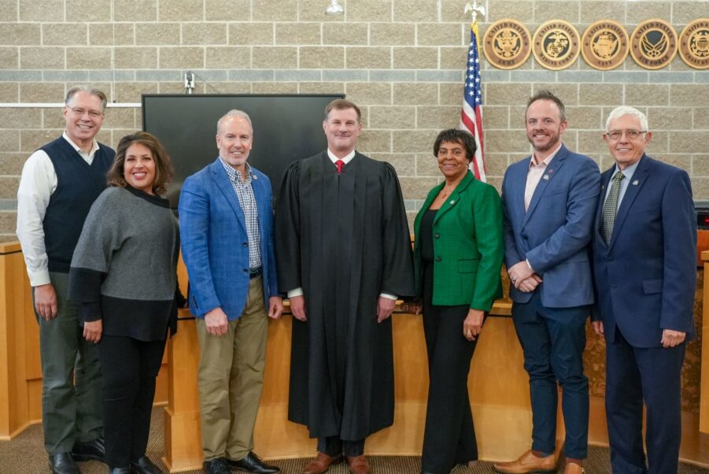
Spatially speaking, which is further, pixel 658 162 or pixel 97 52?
pixel 97 52

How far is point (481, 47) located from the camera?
538 cm

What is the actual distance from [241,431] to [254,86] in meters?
3.35

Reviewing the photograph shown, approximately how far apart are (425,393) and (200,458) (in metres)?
1.18

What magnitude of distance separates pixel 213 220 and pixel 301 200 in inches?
16.5

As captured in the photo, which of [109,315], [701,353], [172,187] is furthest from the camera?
[172,187]

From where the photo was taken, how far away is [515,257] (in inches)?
111

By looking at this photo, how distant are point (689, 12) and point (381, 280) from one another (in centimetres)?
432

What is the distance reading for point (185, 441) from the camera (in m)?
3.02

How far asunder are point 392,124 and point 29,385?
346 centimetres

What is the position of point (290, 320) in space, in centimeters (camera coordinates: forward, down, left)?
(315, 43, 33)

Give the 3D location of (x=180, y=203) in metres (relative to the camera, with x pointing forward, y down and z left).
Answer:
(2.74, -0.15, 0.77)

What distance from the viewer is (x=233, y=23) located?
5.37 metres

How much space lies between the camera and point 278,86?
17.7ft

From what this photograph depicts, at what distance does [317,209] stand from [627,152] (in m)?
1.35

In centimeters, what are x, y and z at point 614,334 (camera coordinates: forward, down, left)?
(256, 40, -108)

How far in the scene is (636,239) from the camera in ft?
8.07

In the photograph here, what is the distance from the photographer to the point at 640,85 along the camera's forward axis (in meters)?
5.43

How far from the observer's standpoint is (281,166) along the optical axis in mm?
5297

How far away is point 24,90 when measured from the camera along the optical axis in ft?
17.8

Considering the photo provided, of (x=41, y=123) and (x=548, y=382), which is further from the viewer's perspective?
(x=41, y=123)

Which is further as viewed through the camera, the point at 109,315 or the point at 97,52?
the point at 97,52

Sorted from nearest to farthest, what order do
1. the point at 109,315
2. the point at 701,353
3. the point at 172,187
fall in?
1. the point at 109,315
2. the point at 701,353
3. the point at 172,187
